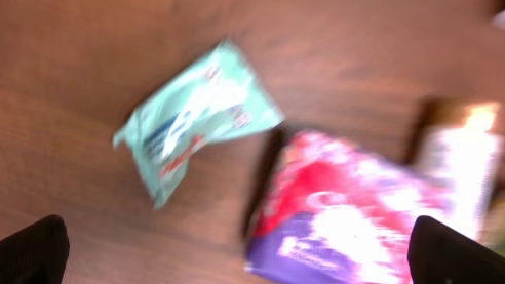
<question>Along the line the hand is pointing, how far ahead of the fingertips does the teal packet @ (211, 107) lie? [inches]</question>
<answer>Around 6.7 in</answer>
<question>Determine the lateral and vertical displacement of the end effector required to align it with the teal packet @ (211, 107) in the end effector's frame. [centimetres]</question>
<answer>1.5 cm to the left, 3.7 cm down</answer>
